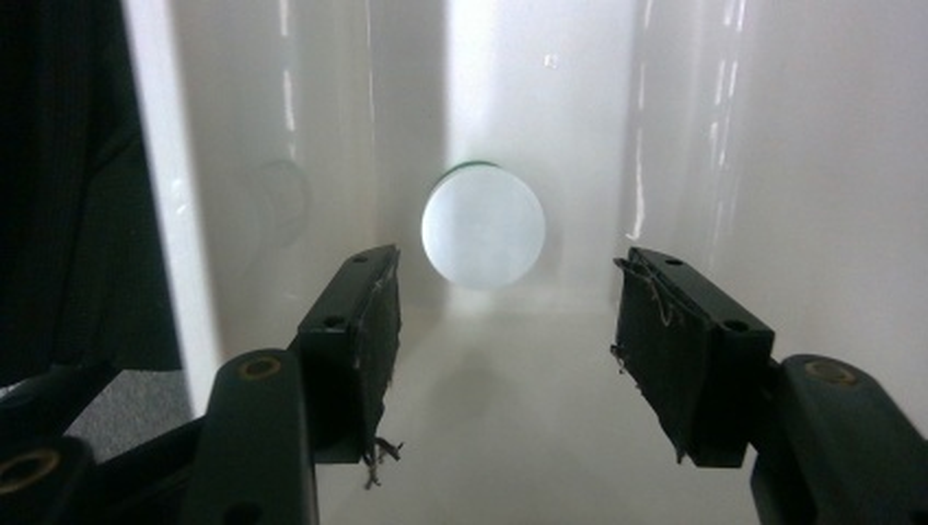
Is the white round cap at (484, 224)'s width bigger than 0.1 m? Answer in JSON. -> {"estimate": false}
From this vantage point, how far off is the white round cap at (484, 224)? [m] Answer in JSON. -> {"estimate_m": 0.150}
